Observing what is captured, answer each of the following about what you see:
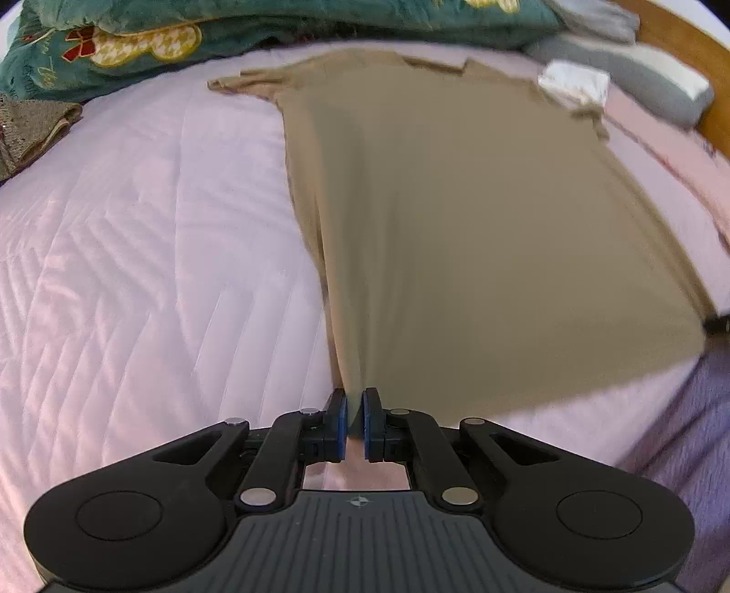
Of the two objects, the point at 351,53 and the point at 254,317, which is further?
the point at 351,53

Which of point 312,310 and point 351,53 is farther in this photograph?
point 351,53

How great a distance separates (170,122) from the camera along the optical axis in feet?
1.081

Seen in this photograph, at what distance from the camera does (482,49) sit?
0.731m

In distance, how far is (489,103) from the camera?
0.398m

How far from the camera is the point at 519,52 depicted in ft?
2.656

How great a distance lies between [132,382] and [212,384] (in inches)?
1.92

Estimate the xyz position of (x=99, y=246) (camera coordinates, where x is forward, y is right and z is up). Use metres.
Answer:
(0.208, -0.204, 0.056)

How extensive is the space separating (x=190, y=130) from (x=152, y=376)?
30.2cm

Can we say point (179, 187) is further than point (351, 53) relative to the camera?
No

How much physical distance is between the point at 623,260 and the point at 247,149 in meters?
0.370

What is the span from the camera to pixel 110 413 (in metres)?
0.142

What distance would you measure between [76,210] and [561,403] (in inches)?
16.62

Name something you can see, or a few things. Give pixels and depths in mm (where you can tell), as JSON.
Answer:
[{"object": "pillow", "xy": [639, 78]}, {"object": "pale pink quilted bedcover", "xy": [138, 256], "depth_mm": 204}, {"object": "khaki short-sleeved T-shirt", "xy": [480, 219], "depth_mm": 239}, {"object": "teal printed blanket", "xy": [192, 30]}]

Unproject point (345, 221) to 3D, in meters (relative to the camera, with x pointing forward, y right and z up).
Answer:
(0.222, -0.009, 0.064)

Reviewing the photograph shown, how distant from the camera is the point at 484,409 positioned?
16.4cm

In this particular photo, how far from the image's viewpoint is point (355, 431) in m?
0.142

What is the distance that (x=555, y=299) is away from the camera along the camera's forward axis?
206 mm
